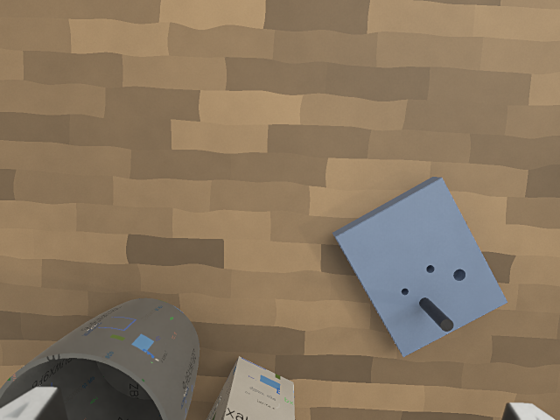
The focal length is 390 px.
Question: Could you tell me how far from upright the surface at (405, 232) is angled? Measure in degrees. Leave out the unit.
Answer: 90

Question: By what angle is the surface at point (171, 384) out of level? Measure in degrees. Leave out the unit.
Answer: 89

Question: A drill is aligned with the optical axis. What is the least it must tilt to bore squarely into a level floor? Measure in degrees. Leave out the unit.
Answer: 7

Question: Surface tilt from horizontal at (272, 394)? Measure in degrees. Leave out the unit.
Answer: 90

